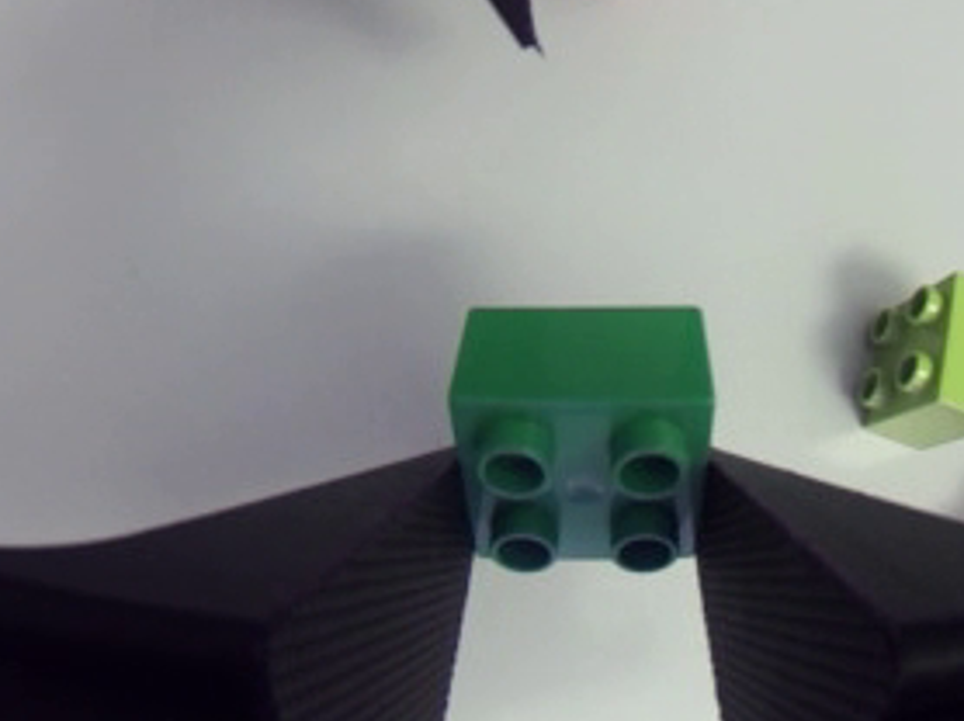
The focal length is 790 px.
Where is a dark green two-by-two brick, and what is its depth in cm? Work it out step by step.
Location: (584, 428)
Opposite edges: (455, 438), (709, 438)
Apparent size = 709 − 455 = 254 px
True size ≈ 3.3 cm
Depth = focal length × true size ÷ apparent size = 790 × 3.3 ÷ 254 = 10.3 cm
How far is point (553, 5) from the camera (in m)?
0.201
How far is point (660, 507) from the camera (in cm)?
10.6
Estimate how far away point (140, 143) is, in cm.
16.3
